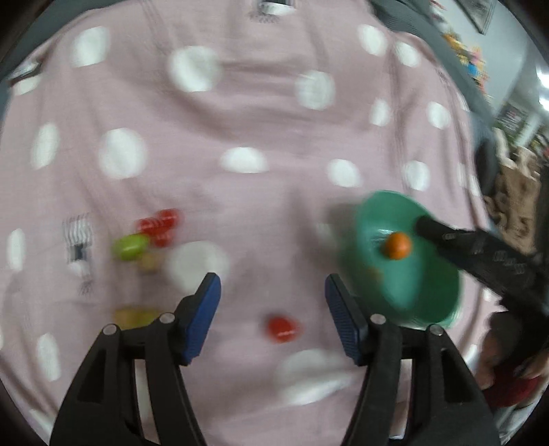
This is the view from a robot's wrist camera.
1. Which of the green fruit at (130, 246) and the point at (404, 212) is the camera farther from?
The point at (404, 212).
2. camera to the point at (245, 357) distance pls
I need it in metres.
0.189 metres.
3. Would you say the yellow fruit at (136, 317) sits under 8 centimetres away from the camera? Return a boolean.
False
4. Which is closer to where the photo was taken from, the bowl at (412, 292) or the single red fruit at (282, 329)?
The single red fruit.
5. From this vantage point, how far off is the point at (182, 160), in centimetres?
28.1 centimetres.
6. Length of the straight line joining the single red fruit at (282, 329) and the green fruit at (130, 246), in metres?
0.204 metres.
